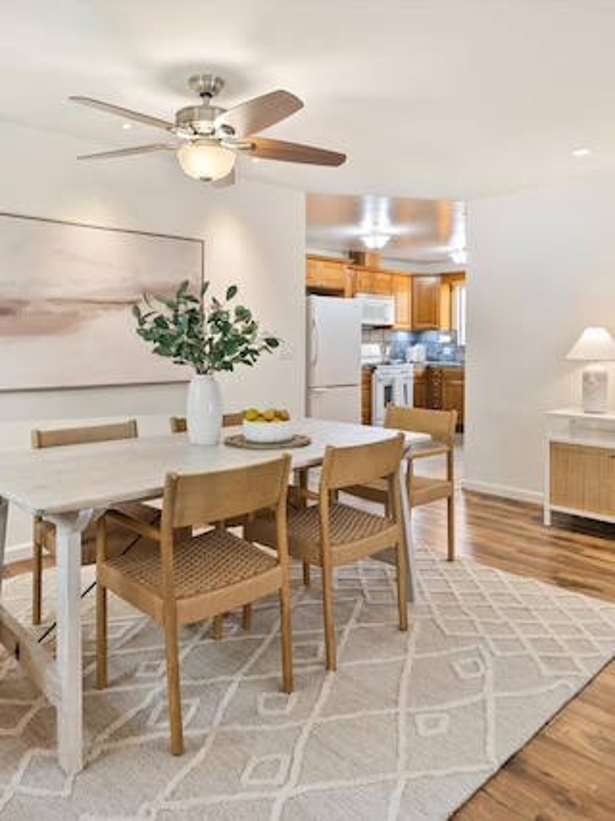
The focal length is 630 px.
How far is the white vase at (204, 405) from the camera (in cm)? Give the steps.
Edges: (204, 374), (204, 445)
Real size ≈ 30.7 cm
Apparent size = 445 - 374 = 71 px
Distance from the camera = focal length × real size / apparent size = 630 × 30.7 / 71 = 272.4 cm
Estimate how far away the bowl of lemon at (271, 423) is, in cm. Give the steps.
Edges: (242, 426), (292, 426)
Real size ≈ 21.4 cm
Apparent size = 292 - 242 = 50 px
Distance from the camera = focal length × real size / apparent size = 630 × 21.4 / 50 = 269.6 cm
